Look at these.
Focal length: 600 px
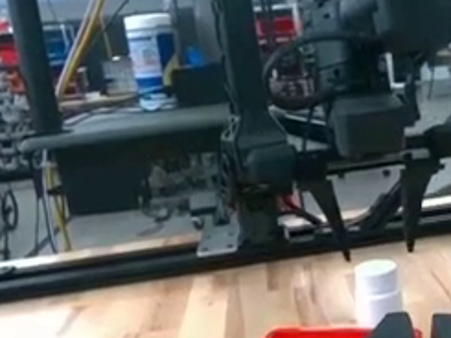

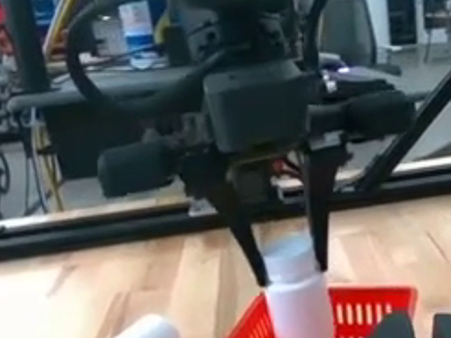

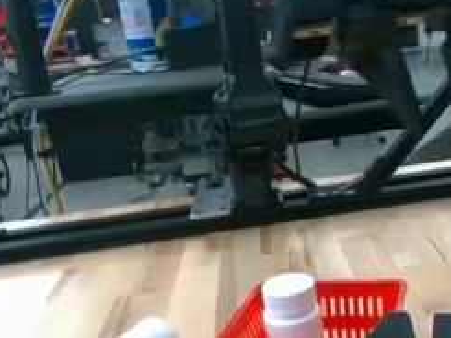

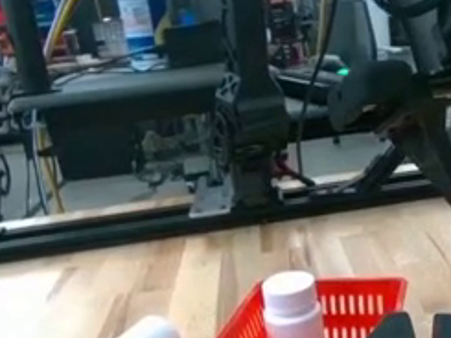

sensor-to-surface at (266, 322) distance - 39.9 centimeters
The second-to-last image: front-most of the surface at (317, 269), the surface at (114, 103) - The surface at (317, 269)
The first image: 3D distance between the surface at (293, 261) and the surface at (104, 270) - 23.5 centimeters
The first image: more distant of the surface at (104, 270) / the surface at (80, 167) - The surface at (80, 167)
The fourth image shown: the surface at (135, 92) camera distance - 103.9 centimeters
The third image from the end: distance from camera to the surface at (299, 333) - 36.0 centimeters
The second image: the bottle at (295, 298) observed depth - 35.4 centimeters
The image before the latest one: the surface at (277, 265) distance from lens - 62.6 centimeters
